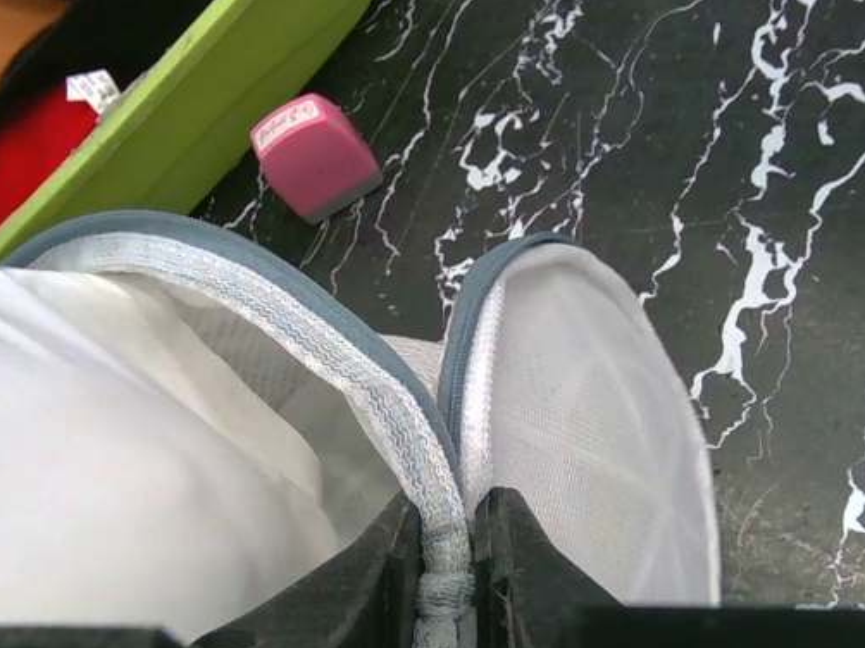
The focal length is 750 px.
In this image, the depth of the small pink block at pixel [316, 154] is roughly 32 cm.
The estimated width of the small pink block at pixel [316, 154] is 4 cm.
